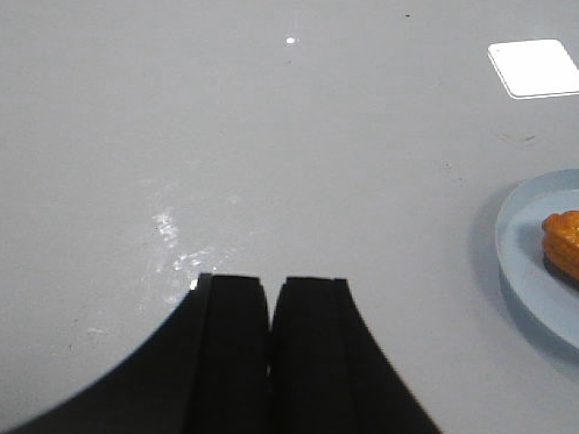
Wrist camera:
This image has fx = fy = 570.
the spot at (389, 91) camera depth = 0.602 m
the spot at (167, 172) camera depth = 0.534 m
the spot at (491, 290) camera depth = 0.463 m
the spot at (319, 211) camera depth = 0.508 m
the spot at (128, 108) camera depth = 0.586 m
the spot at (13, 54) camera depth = 0.637 m
